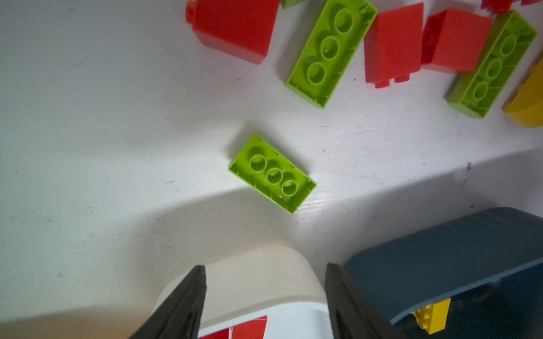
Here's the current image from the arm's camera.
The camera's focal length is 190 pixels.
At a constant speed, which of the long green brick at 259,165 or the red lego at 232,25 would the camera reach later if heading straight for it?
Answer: the long green brick
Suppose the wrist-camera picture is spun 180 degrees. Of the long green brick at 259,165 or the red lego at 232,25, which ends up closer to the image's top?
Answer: the long green brick
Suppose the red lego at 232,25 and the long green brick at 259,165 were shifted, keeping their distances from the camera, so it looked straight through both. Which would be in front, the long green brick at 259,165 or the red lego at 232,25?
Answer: the red lego
